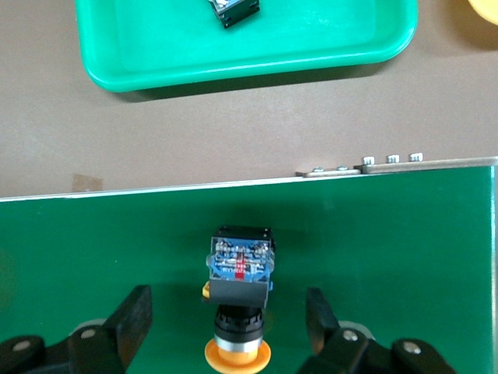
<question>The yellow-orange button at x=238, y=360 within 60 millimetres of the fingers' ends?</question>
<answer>Yes.</answer>
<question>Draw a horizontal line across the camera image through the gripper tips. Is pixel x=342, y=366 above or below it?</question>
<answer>Below.</answer>
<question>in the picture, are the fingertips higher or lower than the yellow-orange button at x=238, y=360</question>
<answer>Higher.</answer>
